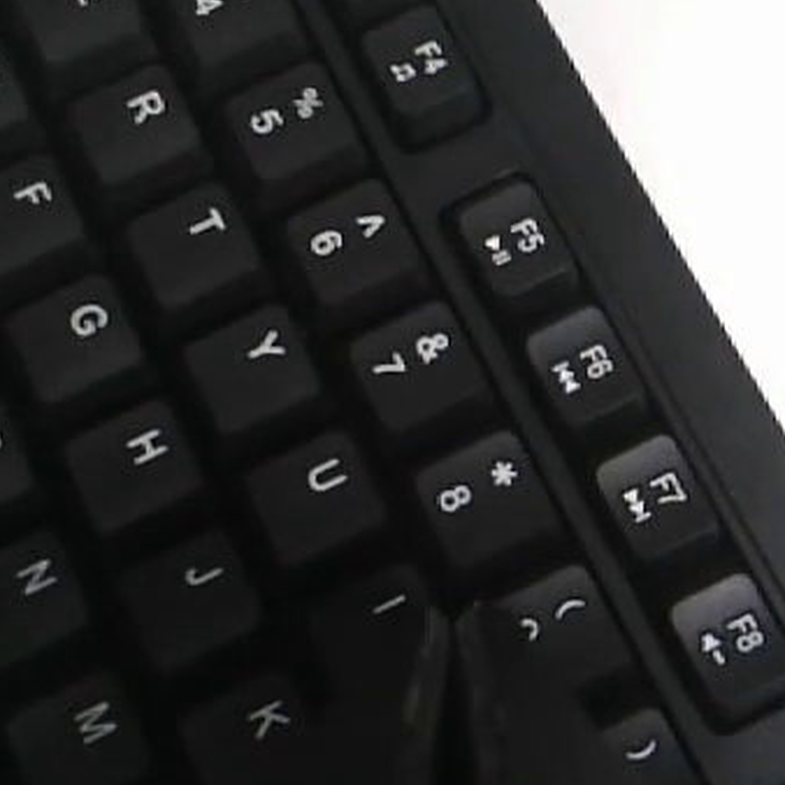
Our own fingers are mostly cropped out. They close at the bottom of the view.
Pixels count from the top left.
Q1. In the tool frame, what's the up-or-down component of the offset to the keyboard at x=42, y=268 from the tool axis (mm)? Roughly is fine. Write numbers in words.
A1. up: forty millimetres

Q2. How far is the keyboard laterally from where the fingertips are (mm)? Roughly is fine. Write numbers in words.
A2. left: fifty-three millimetres

Q3. How far forward until the jaws are level with the keyboard (mm)? Roughly is fine. Write numbers in words.
A3. fifty-one millimetres

